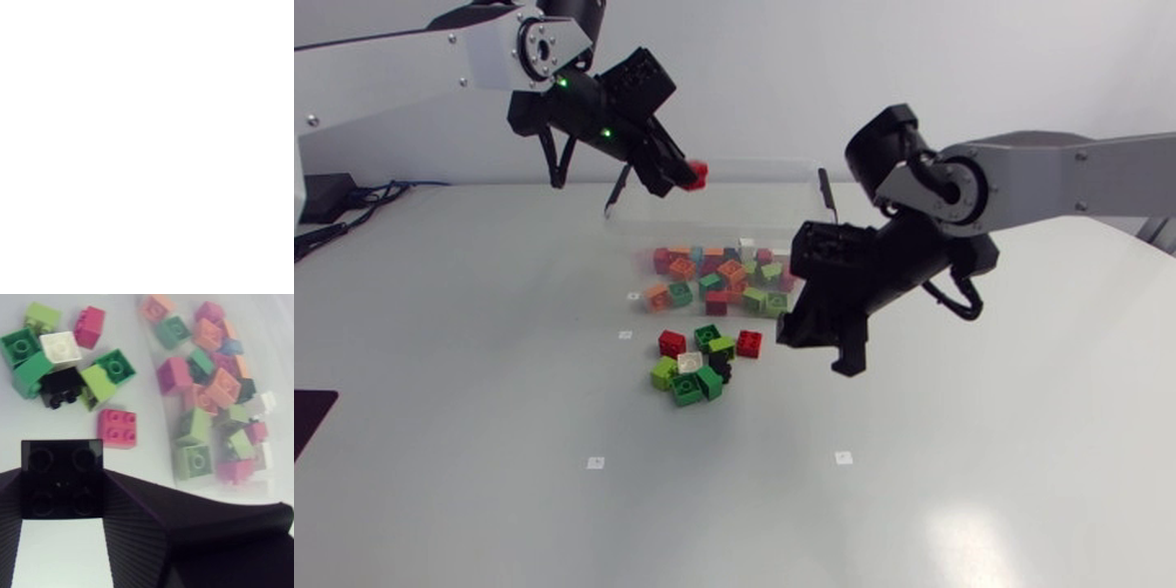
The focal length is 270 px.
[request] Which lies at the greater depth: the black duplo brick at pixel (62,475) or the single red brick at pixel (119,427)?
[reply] The single red brick is further away.
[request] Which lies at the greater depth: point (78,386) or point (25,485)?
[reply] Point (78,386) is further away.
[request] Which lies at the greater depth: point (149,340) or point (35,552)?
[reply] Point (149,340) is further away.
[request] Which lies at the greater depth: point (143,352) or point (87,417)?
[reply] Point (143,352) is further away.
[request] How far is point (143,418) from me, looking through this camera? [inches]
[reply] It's about 10.7 inches away.
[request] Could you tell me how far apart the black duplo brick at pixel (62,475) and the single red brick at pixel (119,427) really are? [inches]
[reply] About 5.7 inches.
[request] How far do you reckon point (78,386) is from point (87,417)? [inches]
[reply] I'd say 1.5 inches.
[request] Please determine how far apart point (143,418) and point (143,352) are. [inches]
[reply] Roughly 3.1 inches in a straight line.
